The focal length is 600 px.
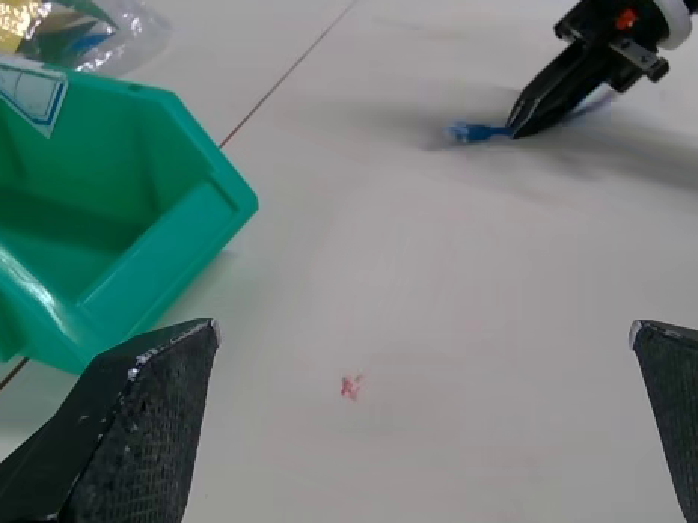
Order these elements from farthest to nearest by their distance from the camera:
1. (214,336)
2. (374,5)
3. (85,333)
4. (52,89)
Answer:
(374,5) → (52,89) → (85,333) → (214,336)

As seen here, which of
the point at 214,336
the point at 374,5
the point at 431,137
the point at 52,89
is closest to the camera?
the point at 214,336

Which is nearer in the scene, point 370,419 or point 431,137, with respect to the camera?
point 370,419

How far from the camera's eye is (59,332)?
20.4 centimetres

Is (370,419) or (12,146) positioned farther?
(12,146)

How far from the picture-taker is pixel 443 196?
1.157 ft

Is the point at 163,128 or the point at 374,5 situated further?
the point at 374,5

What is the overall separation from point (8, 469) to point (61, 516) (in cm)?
1.0

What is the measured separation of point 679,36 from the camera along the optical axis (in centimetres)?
37.2

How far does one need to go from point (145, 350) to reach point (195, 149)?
0.20 m

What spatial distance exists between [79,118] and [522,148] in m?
0.27

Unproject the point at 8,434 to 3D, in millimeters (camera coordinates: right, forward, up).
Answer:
(-128, 222, -65)

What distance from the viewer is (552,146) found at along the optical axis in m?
0.40

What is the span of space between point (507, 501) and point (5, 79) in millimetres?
292

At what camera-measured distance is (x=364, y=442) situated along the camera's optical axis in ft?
0.73

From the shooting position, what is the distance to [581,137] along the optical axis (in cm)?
41.1

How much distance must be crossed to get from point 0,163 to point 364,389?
9.21 inches

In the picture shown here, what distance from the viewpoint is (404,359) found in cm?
25.5

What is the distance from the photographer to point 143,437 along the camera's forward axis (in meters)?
0.07

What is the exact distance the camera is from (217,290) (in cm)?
28.4

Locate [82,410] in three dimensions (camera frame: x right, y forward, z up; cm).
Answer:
(-3.0, 6.7, -1.7)

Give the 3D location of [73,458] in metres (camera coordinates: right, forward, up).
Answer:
(-0.028, 0.060, -0.020)
